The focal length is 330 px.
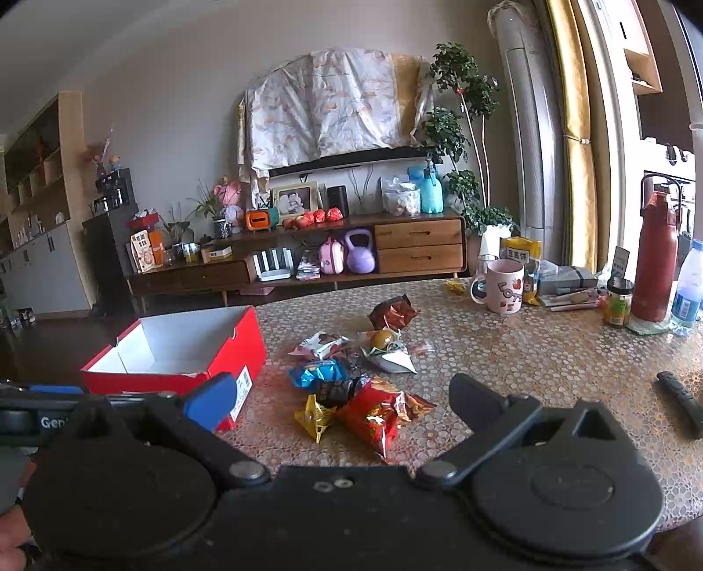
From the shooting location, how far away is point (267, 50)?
174.6cm

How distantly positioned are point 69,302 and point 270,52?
3.05 metres

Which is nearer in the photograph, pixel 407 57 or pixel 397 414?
pixel 397 414

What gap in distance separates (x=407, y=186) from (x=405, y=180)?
10.84 inches

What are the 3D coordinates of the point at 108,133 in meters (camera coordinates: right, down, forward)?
(-2.157, -1.511, 2.122)

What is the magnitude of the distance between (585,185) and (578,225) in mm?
227

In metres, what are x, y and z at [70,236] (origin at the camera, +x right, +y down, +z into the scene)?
(-2.562, -0.590, 2.216)

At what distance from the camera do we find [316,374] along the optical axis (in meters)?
0.48

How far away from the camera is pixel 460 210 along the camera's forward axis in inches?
72.90

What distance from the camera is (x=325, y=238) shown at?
7.144 ft

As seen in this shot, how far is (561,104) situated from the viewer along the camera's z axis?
1.24 m

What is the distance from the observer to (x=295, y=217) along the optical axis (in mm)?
2067

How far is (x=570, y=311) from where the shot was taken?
586 millimetres

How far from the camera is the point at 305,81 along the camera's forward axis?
5.716ft

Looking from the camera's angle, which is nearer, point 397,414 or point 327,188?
point 397,414

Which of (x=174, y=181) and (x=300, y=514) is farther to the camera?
(x=174, y=181)

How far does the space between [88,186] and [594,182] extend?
3920mm

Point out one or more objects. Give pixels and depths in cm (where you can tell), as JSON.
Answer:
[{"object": "black remote", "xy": [681, 402]}, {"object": "red bag", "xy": [374, 413], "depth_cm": 35.6}, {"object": "blue packet", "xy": [318, 374], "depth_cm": 48.4}]
